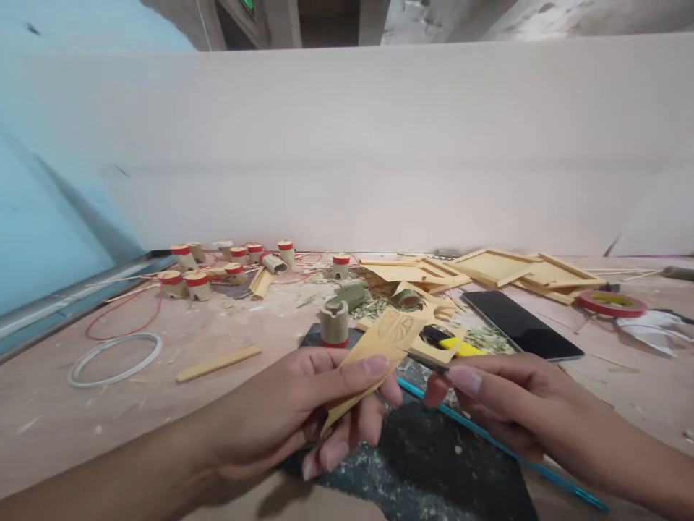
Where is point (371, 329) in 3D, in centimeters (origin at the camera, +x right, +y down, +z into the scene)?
(2.0, 7.4, 17.8)

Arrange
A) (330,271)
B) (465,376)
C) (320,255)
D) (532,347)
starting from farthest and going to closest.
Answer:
(532,347) → (320,255) → (330,271) → (465,376)

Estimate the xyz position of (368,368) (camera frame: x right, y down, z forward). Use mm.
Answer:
(15, 98, 152)

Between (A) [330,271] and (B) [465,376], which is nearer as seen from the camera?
(B) [465,376]

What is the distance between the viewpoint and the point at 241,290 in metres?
0.44

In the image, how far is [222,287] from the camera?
1.472 feet

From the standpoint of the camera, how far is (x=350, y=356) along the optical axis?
169 millimetres

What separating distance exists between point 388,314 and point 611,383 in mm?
303

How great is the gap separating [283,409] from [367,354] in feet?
0.23

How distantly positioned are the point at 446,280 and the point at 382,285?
12.0 cm

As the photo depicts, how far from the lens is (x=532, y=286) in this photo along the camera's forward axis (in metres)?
0.41

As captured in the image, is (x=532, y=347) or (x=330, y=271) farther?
(x=532, y=347)

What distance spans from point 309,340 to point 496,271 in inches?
15.39

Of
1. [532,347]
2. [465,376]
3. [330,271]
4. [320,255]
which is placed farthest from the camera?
[532,347]

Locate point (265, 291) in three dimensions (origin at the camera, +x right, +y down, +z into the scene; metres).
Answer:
(-0.154, 0.078, 0.426)

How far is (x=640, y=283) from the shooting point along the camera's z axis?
456 mm

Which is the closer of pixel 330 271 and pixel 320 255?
pixel 330 271

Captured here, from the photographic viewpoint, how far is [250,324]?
13.67 inches

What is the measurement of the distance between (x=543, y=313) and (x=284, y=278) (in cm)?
47.5

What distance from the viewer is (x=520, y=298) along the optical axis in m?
0.40

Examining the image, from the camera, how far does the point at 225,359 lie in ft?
0.93

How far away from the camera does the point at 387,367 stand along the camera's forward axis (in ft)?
0.50

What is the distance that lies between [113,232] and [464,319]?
991 mm
